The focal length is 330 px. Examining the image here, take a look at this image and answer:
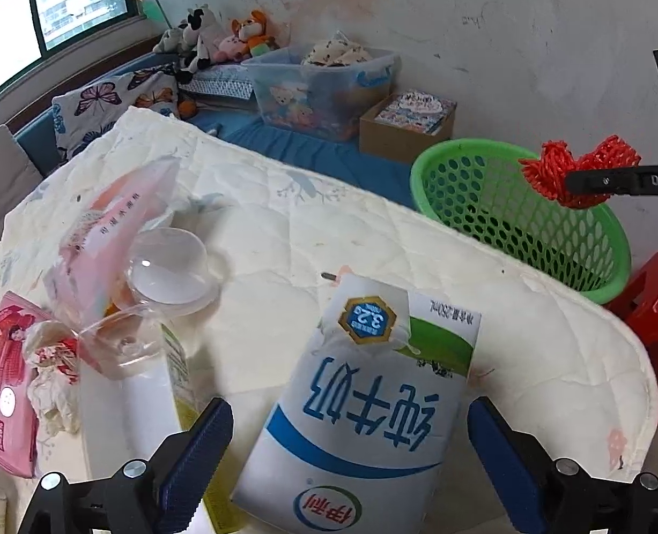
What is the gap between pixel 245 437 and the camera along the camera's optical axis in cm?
13.9

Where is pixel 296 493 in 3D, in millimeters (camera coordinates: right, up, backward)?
(-12, -72, -87)

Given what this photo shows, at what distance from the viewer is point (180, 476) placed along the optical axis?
6.6 centimetres

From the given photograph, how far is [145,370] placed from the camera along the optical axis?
16.6cm

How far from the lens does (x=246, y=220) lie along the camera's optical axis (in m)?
0.244

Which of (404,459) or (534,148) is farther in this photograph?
(534,148)

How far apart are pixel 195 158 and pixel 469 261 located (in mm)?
289

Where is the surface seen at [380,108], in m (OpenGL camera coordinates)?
(0.146, 0.482, -0.905)

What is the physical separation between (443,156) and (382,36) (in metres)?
0.797

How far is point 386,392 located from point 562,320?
142mm

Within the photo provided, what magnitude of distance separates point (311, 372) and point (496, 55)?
0.977 m

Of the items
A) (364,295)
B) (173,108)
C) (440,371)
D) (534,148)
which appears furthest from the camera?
(173,108)

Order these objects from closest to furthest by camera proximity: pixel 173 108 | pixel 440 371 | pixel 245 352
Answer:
pixel 440 371
pixel 245 352
pixel 173 108

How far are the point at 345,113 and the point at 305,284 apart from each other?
2.686 ft

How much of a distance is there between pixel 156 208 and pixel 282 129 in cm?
96.2

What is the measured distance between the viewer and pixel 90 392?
0.124 meters

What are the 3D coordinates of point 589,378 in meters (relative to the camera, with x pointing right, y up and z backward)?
(0.154, -0.060, -0.142)

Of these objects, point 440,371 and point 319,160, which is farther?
point 319,160

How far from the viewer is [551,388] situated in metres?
0.142

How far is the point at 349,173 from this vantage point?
816mm

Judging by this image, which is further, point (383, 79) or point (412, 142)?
point (383, 79)

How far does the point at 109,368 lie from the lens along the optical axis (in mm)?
148

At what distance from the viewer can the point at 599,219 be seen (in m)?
0.309
